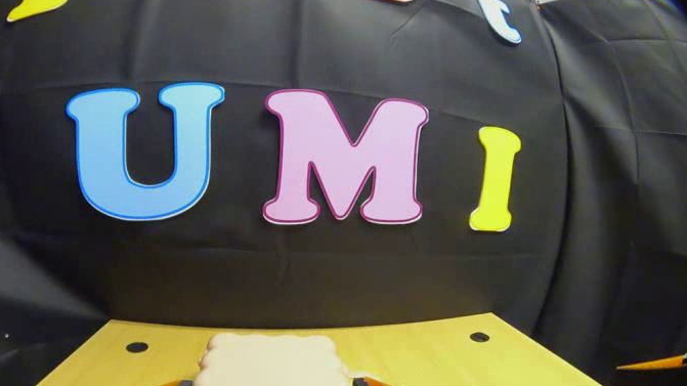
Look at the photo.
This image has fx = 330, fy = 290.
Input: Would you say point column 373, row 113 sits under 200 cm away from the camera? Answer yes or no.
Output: yes
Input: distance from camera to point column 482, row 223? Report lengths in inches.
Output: Depth: 30.8 in.
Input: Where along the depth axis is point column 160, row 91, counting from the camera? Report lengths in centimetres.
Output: Looks like 54.6 cm.
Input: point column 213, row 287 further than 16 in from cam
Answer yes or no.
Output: yes
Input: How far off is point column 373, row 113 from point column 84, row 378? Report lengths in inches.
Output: That's roughly 34.1 in.
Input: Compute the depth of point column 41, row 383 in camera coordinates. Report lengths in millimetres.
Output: Its depth is about 310 mm.
